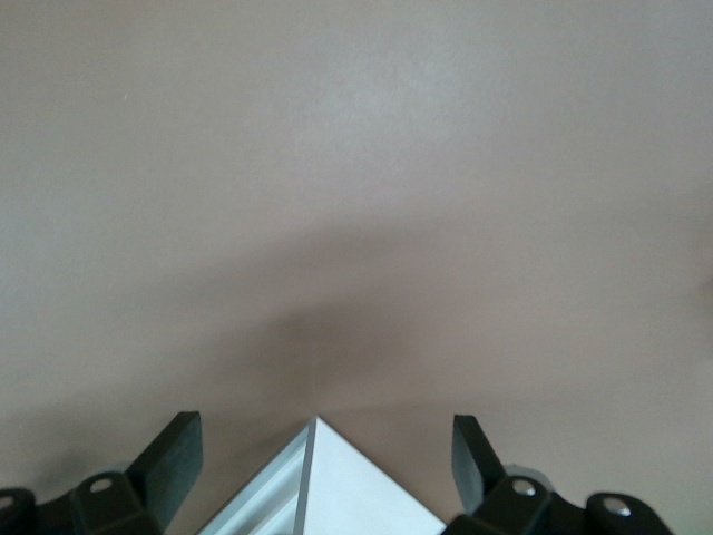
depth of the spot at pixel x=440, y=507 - 45 centimetres.
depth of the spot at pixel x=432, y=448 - 44 centimetres.
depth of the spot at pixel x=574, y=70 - 36 centimetres.
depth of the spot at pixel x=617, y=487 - 46 centimetres.
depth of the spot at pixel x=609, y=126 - 37 centimetres.
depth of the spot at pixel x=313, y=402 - 42 centimetres.
